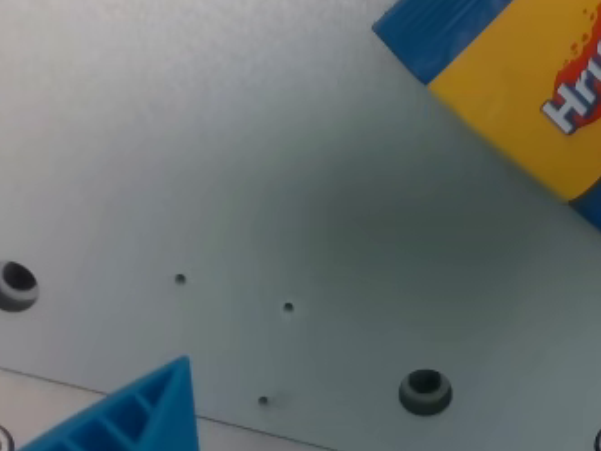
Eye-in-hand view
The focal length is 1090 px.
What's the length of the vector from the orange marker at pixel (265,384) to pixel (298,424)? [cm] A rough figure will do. I can't find the orange marker in this picture.
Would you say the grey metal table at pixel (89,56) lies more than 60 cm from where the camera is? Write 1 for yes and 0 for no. 0
